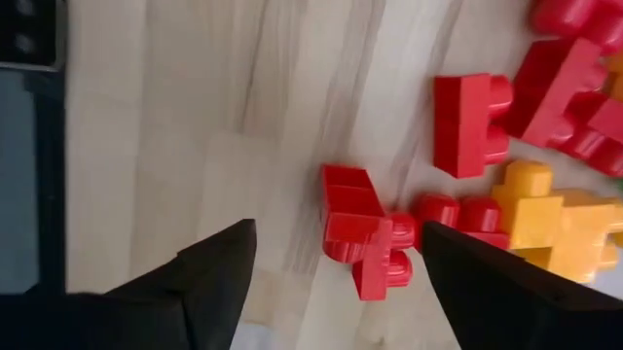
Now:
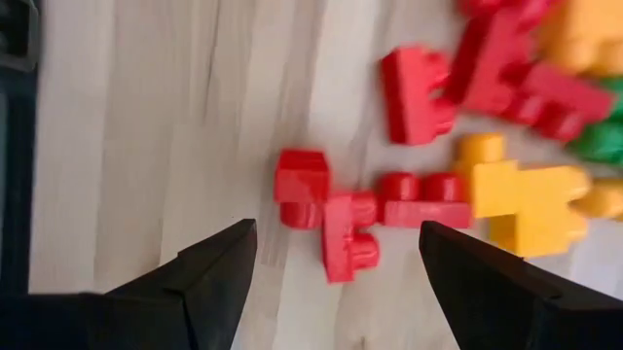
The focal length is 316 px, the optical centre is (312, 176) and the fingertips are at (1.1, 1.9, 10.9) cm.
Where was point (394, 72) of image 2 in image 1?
[453, 101]
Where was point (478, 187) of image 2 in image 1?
[519, 220]
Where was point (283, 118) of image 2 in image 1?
[326, 133]
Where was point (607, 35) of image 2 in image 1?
out of view
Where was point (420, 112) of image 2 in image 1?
[473, 144]
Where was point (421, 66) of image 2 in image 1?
[482, 97]
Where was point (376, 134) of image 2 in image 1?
[420, 152]
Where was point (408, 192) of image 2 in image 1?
[448, 221]
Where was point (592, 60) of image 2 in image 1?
out of view
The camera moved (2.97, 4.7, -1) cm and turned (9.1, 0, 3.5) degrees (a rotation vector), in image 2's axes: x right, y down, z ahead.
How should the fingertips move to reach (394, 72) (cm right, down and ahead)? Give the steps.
Match in image 1: (453, 101)
Lens distortion: small
With the camera's turn undone = (453, 101) rotated by (-9.1, 0, -3.5) degrees = (446, 144)
Shift in y = 144 - 72 = 72 px
Pixels from centre = 144 - 176 = -32 px
Depth = (focal length * move down - pixels from centre * move ahead) / shift = (316 * 4.7 - (-32) * (-1)) / 72 = (1485.2 - 32) / 72 = 1453.2 / 72 = 20.2 cm
Right of the camera = (x - centre x) * depth / focal length = (394 - 312) * 20.2 / 316 = 5.2 cm
Down from the camera = (y - centre y) * depth / focal length = (72 - 176) * 20.2 / 316 = -6.6 cm
From the fingertips = (right, down, depth) - fingertips = (5.2, -6.6, 20.2) - (1.1, 1.9, 10.9) = (4.1, -8.5, 9.3) cm
Between the fingers? no
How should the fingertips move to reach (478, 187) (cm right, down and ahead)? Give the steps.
Match in image 1: (519, 220)
Lens distortion: small
With the camera's turn undone = (519, 220) rotated by (-9.1, 0, -3.5) degrees = (530, 259)
Shift in y = 259 - 187 = 72 px
Pixels from centre = 259 - 176 = 83 px
Depth = (focal length * move down - pixels from centre * move ahead) / shift = (316 * 4.7 - 83 * (-1)) / 72 = (1485.2 - (-83)) / 72 = 1568.2 / 72 = 21.8 cm
Right of the camera = (x - centre x) * depth / focal length = (478 - 312) * 21.8 / 316 = 11.5 cm
Down from the camera = (y - centre y) * depth / focal length = (187 - 176) * 21.8 / 316 = 0.8 cm
From the fingertips = (right, down, depth) - fingertips = (11.5, 0.8, 21.8) - (1.1, 1.9, 10.9) = (10.4, -1.1, 10.9) cm
Between the fingers? no
